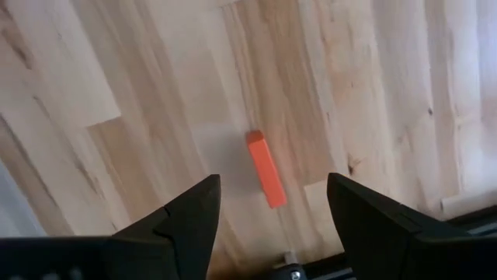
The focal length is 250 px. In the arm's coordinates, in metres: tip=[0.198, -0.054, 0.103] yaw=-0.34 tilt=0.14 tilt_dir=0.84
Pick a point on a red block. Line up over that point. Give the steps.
Red block: at (265, 168)
Spot straight below the gripper: (261, 137)
Offset right in the picture ≈ 0.003 m
Offset up in the picture ≈ -0.026 m
Picture right, in the arm's axes = (cos(yaw), sin(yaw)) = (cos(-0.34), sin(-0.34)) = (0.943, -0.333)
Picture up, in the arm's axes = (-sin(yaw), cos(yaw)) = (0.333, 0.943)
Move = offset right × picture right + offset up × picture up = 0.003 × (0.943, -0.333) + (-0.026) × (0.333, 0.943) = (-0.006, -0.026) m
Goal = tip + move = (0.198, -0.054) + (-0.006, -0.026) = (0.192, -0.080) m
Length of the move = √((-0.006)² + (-0.026)²) = 0.027 m
Lined up already (within 0.02 m)? 0.027 ≥ 0.02, so no
